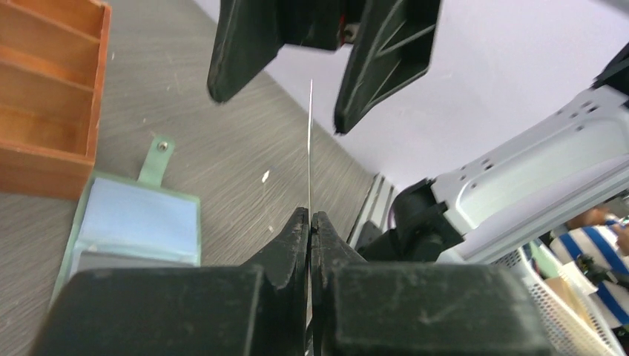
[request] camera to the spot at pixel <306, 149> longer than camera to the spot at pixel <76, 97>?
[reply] yes
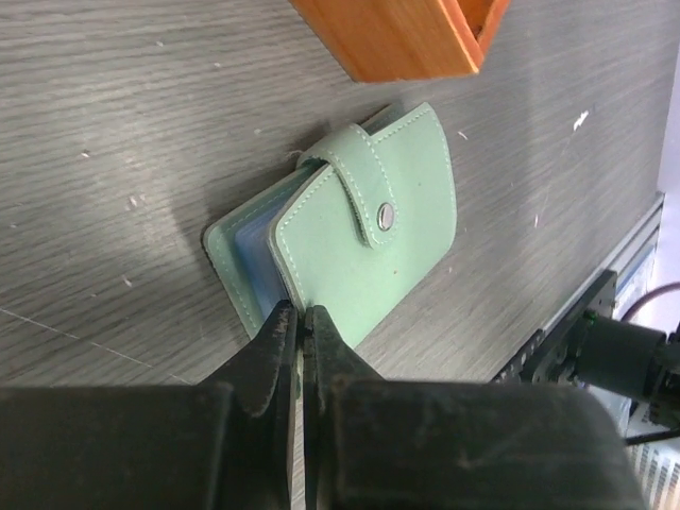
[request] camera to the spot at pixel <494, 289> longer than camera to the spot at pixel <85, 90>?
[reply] yes
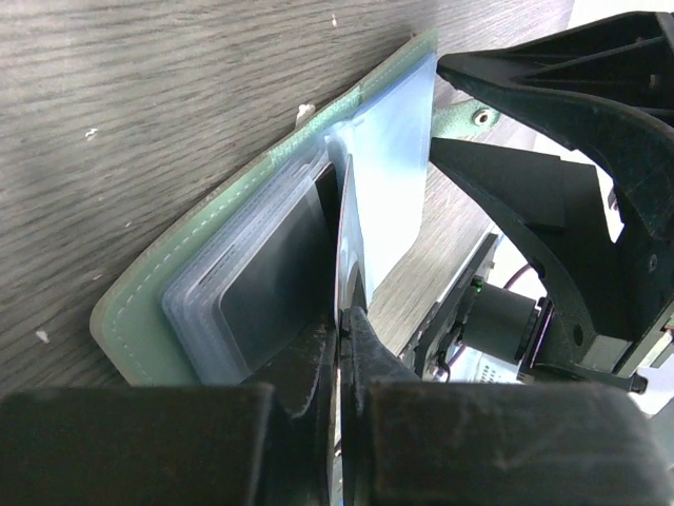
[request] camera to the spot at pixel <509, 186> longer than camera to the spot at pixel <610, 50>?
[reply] yes
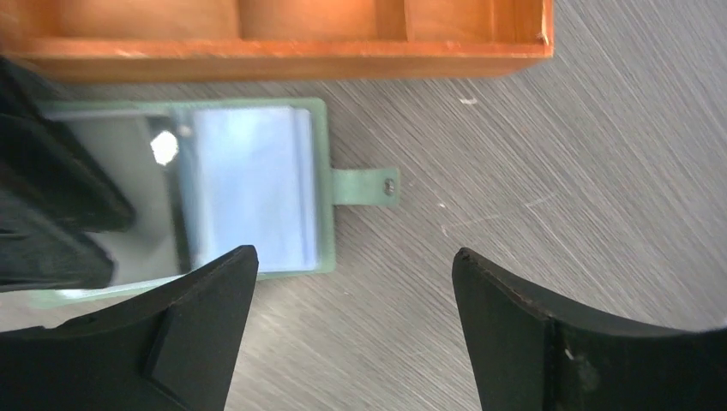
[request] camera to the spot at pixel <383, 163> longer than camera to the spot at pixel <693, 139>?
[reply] no
